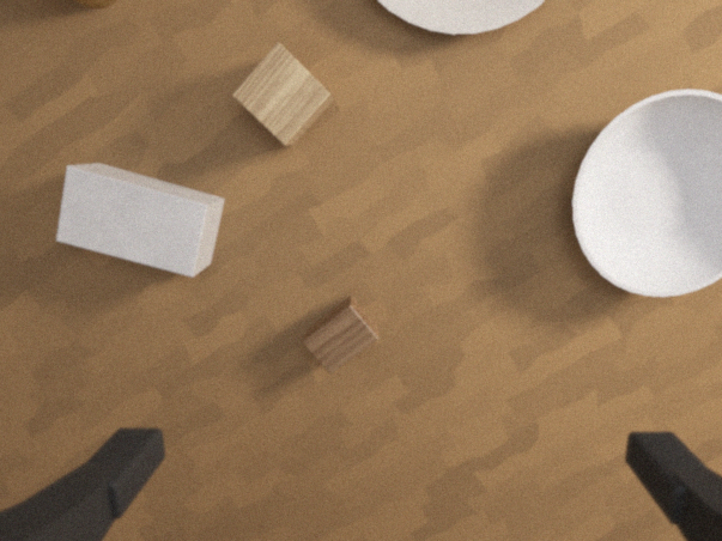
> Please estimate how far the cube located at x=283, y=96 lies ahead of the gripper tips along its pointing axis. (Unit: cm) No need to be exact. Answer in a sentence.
The axial distance from the jaws to the cube located at x=283, y=96 is 26 cm.
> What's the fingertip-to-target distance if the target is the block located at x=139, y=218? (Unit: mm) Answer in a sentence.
From the end effector fingertips to the block located at x=139, y=218 it is 306 mm.
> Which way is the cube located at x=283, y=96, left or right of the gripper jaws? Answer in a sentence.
The lateral correction needed for the cube located at x=283, y=96 is to the left.
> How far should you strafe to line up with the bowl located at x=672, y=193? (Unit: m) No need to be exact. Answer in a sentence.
In the left-right direction, the bowl located at x=672, y=193 is displaced from the claw by 0.21 m right.
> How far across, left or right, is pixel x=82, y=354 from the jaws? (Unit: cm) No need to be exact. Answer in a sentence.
I need to move sideways to line up with pixel x=82, y=354, and the move is 25 cm left.
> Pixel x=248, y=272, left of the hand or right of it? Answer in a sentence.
The lateral correction needed for pixel x=248, y=272 is to the left.
